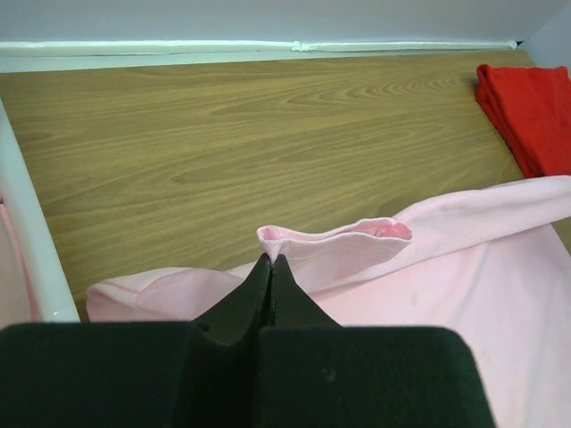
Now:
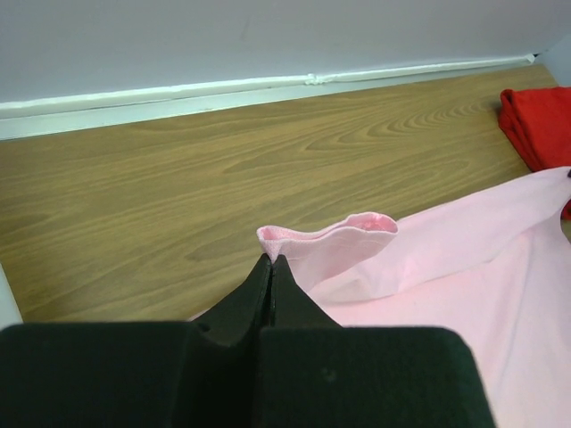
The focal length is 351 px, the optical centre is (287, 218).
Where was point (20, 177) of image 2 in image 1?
[30, 102]
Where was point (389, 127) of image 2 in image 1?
[367, 91]
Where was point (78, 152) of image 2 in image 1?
[82, 87]
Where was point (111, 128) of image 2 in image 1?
[111, 70]
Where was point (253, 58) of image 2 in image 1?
[242, 19]
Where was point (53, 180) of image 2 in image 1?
[59, 107]
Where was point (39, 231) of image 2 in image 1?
[44, 146]
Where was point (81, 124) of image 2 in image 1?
[85, 65]
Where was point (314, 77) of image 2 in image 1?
[300, 44]
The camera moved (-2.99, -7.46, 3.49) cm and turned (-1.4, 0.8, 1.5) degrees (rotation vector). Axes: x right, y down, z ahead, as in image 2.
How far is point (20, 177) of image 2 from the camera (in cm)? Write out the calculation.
Same point in image 1: (30, 102)
Lens distortion: small
Corrected for the turn = (30, 102) rotated by (1.4, -0.8, -1.5) degrees = (17, 98)
Shift in y = 98 − 177 = -79 px
Pixels from centre = 98 − 218 = -120 px
Depth = (focal length × move down − pixels from centre × move ahead) ÷ shift = (351 × (-7.46) − (-120) × 3.49) ÷ (-79) = (-2618.46 − (-418.8)) ÷ (-79) = -2199.66 ÷ (-79) = 27.8 cm
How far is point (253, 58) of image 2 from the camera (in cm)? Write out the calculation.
Same point in image 1: (242, 19)
Lens distortion: small
Corrected for the turn = (242, 19) rotated by (1.4, -0.8, -1.5) degrees = (231, 8)
Shift in y = 8 − 58 = -50 px
Pixels from centre = 8 − 218 = -210 px
Depth = (focal length × move down − pixels from centre × move ahead) ÷ shift = (351 × (-7.46) − (-210) × 3.49) ÷ (-50) = (-2618.46 − (-732.9)) ÷ (-50) = -1885.56 ÷ (-50) = 37.7 cm
